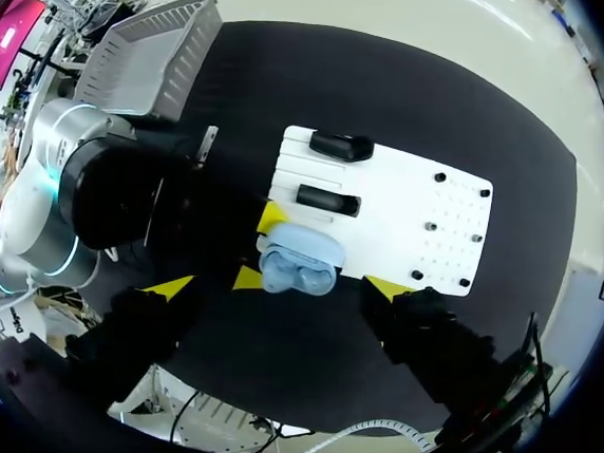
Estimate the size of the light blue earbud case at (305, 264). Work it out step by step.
Actual span: about 4.8 cm
Opposite edges: (261, 250), (336, 275)
Span in pixels = sqrt((336 - 261)^2 + (275 - 250)^2) = 79 px
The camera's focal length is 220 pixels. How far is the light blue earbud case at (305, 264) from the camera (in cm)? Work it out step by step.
Distance from the camera = focal length * actual span / span in pixels = 220 * 4.8 / 79 = 13.4 cm
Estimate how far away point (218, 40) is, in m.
0.30
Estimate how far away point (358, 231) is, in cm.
24.3
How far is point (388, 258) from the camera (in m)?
0.24
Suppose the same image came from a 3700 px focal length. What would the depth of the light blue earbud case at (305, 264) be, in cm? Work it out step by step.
Distance from the camera = focal length * actual span / span in pixels = 3700 * 4.8 / 79 = 224.8 cm
